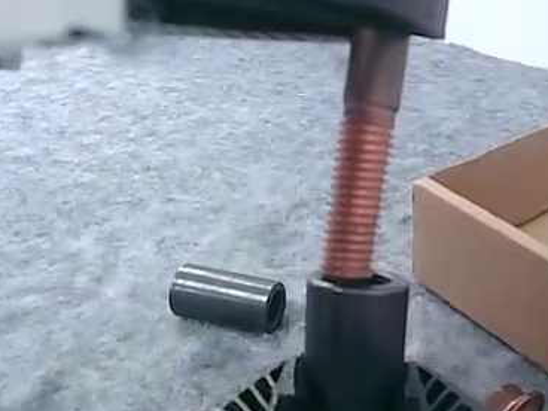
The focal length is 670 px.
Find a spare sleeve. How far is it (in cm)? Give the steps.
Position in the image: (230, 297)
Opposite edges: (170, 288), (284, 310)
Size in the image = √((284 - 170)² + (310 - 288)²) = 116 px
Real size ≈ 3.6 cm
Distance from the camera = focal length · real size / size in the image = 670 · 3.6 / 116 = 20.8 cm
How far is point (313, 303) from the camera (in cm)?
11.6
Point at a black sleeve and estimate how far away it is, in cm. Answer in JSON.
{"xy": [356, 346], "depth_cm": 11.4}
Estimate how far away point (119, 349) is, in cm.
20.5
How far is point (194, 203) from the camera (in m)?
0.278
